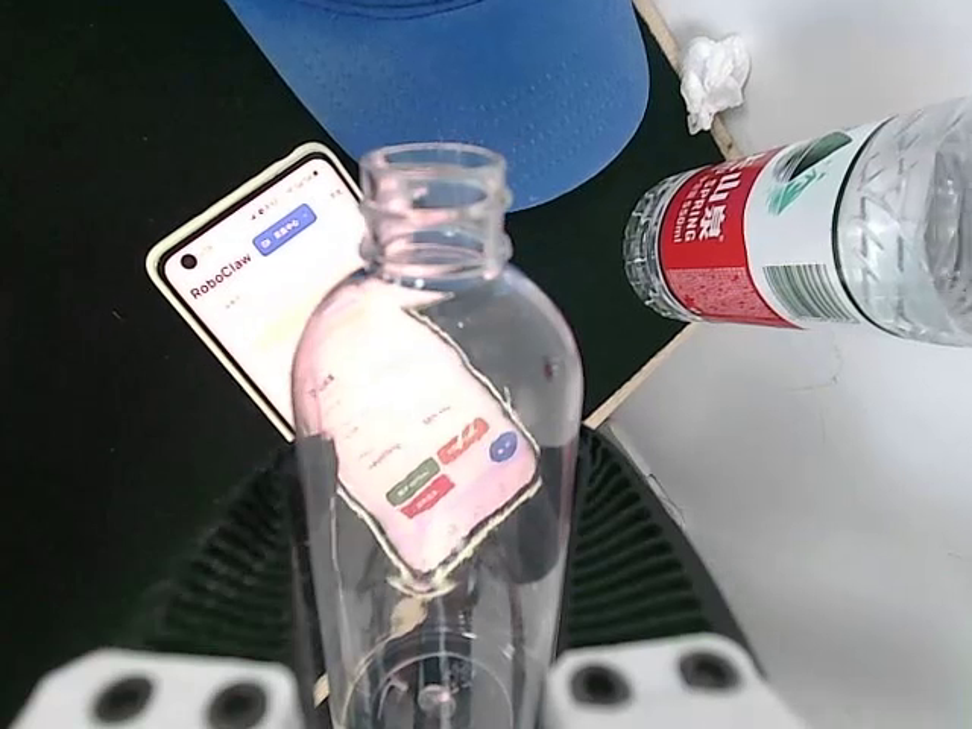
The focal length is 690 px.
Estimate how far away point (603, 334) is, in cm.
29.5
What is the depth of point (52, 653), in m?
0.239
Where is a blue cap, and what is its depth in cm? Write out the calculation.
Location: (538, 82)
Edge pixels: (304, 104), (646, 104)
Apparent size = 646 − 304 = 342 px
Physical size ≈ 12.7 cm
Distance from the camera = focal length × physical size ÷ apparent size = 690 × 12.7 ÷ 342 = 25.6 cm
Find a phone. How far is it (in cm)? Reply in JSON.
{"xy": [245, 272], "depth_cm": 24.1}
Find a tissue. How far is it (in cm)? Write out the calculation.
Location: (714, 64)
Edge pixels: (681, 85), (743, 85)
Apparent size = 743 − 681 = 62 px
Physical size ≈ 2.5 cm
Distance from the camera = focal length × physical size ÷ apparent size = 690 × 2.5 ÷ 62 = 27.8 cm
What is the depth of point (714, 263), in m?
0.233
